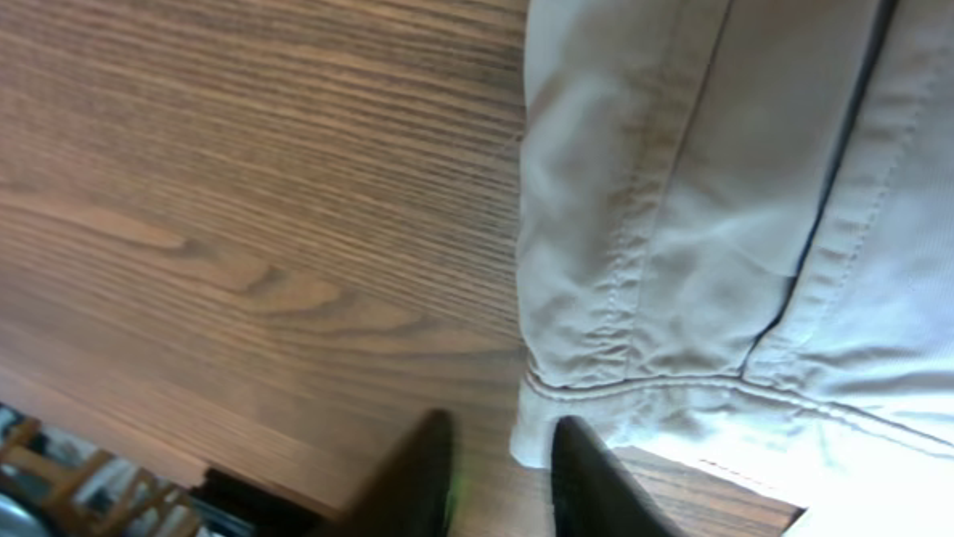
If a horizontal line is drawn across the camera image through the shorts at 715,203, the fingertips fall below it.
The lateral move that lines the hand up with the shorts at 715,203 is 42 mm right.
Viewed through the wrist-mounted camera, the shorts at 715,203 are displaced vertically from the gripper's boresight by 36 mm up.
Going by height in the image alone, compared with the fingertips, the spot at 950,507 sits lower.
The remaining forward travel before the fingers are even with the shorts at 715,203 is 26 mm.
